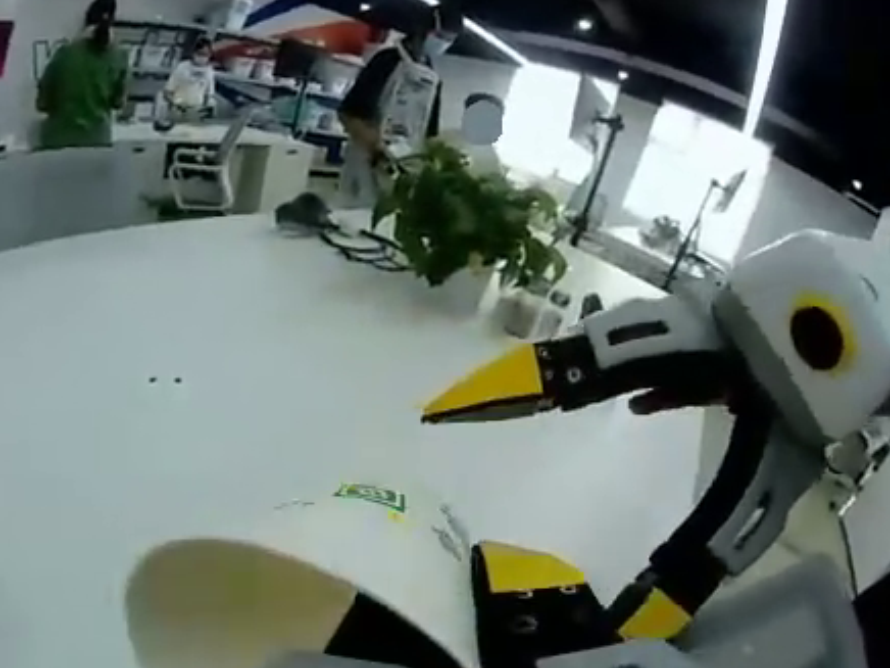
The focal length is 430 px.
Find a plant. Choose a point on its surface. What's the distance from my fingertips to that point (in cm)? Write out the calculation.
Where the fingertips would meet: at (454, 510), depth: about 12.4 cm
Plant: at (460, 219), depth: about 72.4 cm
Forward = object depth - fingertip depth = 72.4 - 12.4 = 60.0 cm
Right of the fingertips: about -0.3 cm
Down from the fingertips: about -26.2 cm
Total distance = sqrt(forward^2 + right^2 + down^2) = sqrt(60.0^2 + (-0.3)^2 + (-26.2)^2) = 65.5 cm
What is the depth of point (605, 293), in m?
1.435
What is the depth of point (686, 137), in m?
4.624
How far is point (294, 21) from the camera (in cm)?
424.6
